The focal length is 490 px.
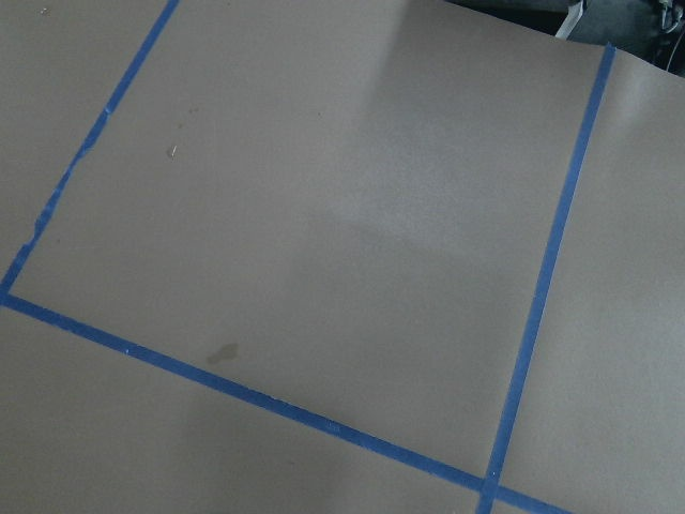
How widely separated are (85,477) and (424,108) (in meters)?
0.399

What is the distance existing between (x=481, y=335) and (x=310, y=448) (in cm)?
15.6

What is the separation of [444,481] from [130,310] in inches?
10.69

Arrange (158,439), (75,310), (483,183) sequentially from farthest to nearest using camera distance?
(483,183), (75,310), (158,439)

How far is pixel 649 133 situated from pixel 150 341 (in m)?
0.463

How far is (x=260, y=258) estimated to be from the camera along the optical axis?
1.320ft

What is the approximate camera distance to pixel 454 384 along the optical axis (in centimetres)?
37.9

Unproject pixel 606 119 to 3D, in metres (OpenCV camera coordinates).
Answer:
(0.237, -0.123, 0.446)

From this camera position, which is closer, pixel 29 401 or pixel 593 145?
pixel 29 401

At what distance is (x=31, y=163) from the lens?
42.0cm

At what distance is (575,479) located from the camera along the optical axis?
0.363 metres

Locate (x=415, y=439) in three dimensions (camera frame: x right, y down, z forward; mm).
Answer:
(53, 137, 368)

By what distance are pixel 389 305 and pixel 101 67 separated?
0.335 meters

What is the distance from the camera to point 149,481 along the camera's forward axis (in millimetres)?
355

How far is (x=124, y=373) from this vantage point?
0.375m

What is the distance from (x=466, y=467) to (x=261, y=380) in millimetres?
164

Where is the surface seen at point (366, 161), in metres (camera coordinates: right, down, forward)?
(0.020, -0.082, 0.429)

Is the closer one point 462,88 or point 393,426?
point 393,426

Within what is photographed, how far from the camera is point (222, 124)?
0.435 metres

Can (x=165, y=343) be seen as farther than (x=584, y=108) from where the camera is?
No

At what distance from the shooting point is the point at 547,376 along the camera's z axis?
383 millimetres

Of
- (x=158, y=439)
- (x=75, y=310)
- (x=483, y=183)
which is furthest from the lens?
(x=483, y=183)

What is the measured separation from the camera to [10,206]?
0.409 metres
